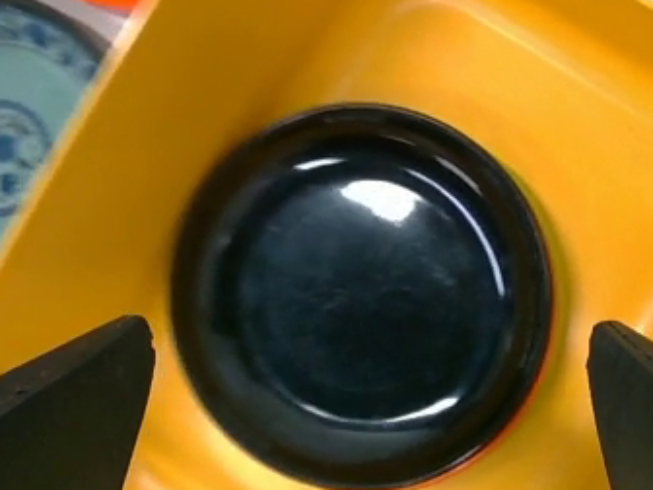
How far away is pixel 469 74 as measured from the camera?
0.314 metres

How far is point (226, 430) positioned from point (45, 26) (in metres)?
0.197

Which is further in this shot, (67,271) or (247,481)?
(247,481)

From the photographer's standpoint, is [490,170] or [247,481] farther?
[247,481]

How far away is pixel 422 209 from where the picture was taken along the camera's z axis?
0.283m

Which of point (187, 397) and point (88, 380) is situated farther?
point (187, 397)

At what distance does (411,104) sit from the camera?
1.048 feet

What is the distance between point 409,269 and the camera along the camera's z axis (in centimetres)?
28.4

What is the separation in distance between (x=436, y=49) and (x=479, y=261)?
0.318 feet

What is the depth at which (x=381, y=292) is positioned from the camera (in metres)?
0.287

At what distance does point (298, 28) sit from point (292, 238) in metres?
0.082

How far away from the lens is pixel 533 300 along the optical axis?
275 millimetres

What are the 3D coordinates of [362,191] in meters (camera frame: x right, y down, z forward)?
(0.014, -0.020, 0.289)

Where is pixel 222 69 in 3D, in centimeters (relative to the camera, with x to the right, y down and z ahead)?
(-3.6, -6.2, 27.2)

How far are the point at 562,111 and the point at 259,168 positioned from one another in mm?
125

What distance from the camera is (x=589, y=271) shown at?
11.88 inches

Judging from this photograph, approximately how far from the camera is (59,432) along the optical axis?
114 mm

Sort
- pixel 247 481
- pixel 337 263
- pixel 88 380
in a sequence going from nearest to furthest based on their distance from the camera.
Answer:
pixel 88 380
pixel 337 263
pixel 247 481

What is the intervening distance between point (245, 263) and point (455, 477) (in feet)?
0.408

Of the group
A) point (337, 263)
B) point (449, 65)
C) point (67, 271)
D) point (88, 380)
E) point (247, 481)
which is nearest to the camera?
point (88, 380)

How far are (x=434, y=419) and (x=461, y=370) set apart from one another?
0.069 feet

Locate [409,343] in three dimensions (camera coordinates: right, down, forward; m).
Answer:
(0.031, 0.037, 0.285)

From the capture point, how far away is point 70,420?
4.62 inches
